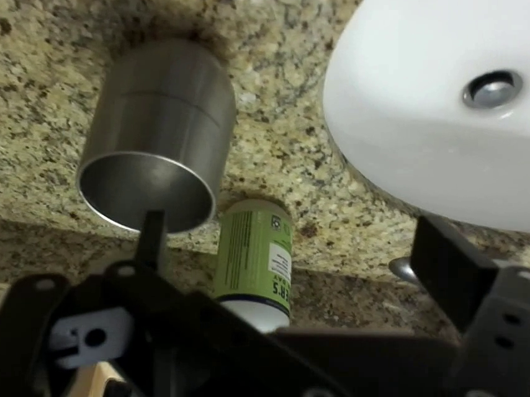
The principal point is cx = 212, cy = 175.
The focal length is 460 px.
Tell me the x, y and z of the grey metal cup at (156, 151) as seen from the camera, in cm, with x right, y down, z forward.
(-2.7, -1.3, 23.2)
